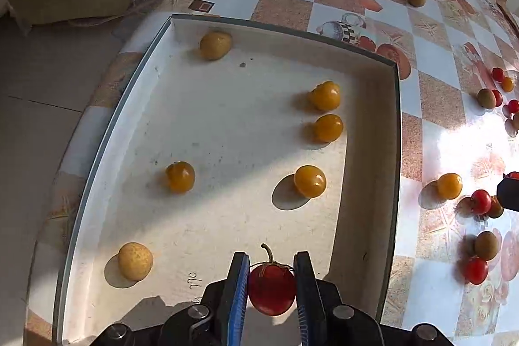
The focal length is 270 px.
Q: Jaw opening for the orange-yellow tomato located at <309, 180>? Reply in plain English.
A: My estimate is 0.9 inches.
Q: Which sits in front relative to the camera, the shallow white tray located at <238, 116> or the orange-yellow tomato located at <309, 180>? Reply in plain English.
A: The orange-yellow tomato is nearer the lens.
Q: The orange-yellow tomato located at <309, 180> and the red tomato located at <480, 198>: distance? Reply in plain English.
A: Estimated: 6.5 inches.
